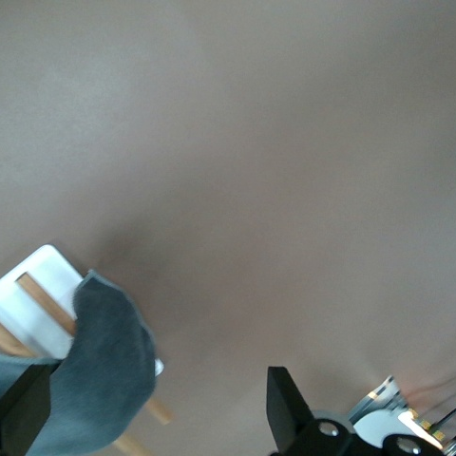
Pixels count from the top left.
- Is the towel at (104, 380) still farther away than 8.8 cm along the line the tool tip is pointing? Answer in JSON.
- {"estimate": true}
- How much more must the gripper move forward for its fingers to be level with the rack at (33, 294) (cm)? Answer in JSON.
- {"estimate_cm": 19.1}
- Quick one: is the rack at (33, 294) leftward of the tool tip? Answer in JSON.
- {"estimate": true}
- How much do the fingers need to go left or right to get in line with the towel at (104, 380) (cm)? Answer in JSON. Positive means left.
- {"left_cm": 6.5}
